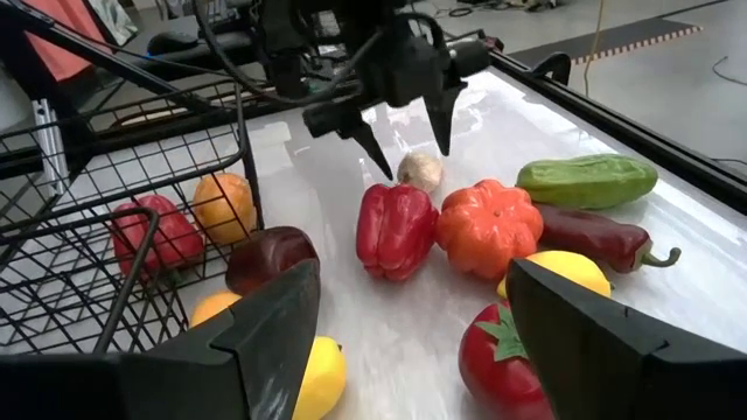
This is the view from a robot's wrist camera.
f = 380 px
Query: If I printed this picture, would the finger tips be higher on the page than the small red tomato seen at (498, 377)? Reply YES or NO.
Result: YES
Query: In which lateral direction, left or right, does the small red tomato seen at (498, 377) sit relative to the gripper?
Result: right
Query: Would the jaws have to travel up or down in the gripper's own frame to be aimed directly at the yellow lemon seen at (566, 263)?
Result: down
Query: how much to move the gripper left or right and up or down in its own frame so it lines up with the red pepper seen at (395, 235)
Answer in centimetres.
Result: right: 0.2 cm / down: 6.8 cm
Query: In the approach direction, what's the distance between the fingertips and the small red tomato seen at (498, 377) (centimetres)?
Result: 5.9 cm
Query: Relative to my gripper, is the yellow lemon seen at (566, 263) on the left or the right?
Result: right
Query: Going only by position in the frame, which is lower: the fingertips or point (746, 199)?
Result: the fingertips
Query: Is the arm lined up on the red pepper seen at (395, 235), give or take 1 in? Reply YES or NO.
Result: NO
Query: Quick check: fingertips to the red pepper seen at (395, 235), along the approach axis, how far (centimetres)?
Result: 18.5 cm
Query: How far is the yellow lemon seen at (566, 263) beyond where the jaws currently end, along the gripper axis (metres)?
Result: 0.137 m
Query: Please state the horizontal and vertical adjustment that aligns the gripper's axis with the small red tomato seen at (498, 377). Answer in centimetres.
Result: right: 5.2 cm / down: 9.3 cm
